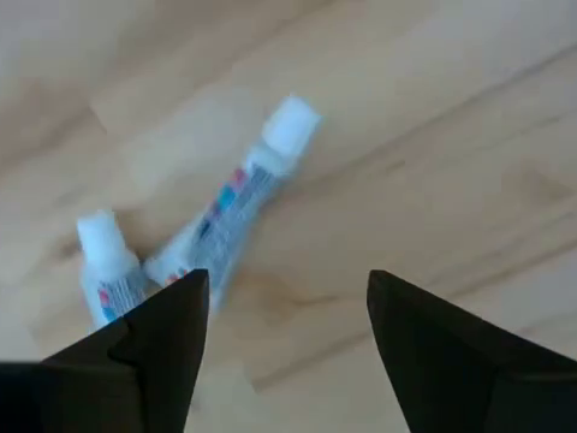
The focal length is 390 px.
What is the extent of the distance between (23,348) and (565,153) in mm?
259

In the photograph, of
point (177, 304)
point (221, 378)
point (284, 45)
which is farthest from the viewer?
point (221, 378)

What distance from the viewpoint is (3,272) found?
17.7 cm

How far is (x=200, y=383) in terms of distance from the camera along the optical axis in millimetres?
183

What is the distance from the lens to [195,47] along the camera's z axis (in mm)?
160

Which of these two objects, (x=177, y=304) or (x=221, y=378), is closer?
(x=177, y=304)

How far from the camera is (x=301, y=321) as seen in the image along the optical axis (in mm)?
177

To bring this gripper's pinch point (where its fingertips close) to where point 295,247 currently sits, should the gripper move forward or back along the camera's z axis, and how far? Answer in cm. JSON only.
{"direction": "forward", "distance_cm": 6.2}

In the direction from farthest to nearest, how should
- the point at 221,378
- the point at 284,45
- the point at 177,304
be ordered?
the point at 221,378, the point at 284,45, the point at 177,304

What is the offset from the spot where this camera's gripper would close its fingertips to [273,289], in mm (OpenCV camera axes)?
(-7, 13, 65)

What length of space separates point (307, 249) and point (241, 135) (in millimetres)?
57

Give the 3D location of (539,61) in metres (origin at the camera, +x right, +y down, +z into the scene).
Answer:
(0.096, -0.059, 0.159)

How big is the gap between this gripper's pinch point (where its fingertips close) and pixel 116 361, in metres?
0.059

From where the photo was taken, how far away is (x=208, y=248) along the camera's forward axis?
0.499 feet

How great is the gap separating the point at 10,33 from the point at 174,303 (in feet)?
0.531

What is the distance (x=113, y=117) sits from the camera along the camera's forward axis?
0.542 ft

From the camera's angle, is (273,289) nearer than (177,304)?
No

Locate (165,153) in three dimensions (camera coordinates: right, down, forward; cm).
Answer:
(-5.4, -2.8, 16.7)

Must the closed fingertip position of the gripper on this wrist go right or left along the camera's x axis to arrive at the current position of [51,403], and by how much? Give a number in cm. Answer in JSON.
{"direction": "left", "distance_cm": 2.4}

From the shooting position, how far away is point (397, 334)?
0.090 m

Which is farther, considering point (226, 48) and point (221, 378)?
point (221, 378)

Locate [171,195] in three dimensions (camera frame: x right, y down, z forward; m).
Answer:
(-0.052, -0.009, 0.170)

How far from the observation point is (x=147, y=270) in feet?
0.558

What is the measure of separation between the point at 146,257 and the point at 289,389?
90mm

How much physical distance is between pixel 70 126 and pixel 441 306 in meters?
0.164

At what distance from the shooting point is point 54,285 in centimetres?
17.7

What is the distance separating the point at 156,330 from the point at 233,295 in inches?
4.29
